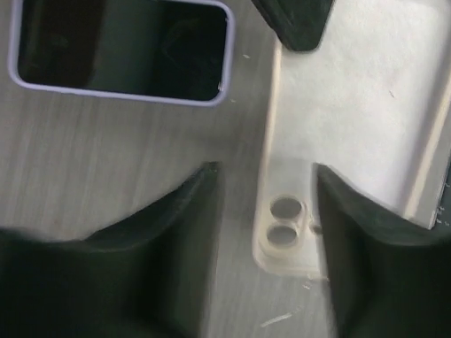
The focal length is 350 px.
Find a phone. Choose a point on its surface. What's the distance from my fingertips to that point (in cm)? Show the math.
Where the fingertips would meet: pixel (266, 170), depth ~ 14.9 cm
Phone: pixel (83, 39), depth ~ 24.2 cm
Ahead = object depth - fingertip depth = 24.2 - 14.9 = 9.3 cm
Right of the fingertips ~ -13.1 cm
Down from the fingertips ~ -8.0 cm
Distance = sqrt(ahead**2 + right**2 + down**2) = sqrt(9.3**2 + (-13.1)**2 + (-8.0)**2) = 17.9 cm
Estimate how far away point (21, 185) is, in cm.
24.9
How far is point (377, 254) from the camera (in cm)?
6.4
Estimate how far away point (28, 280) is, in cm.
3.7
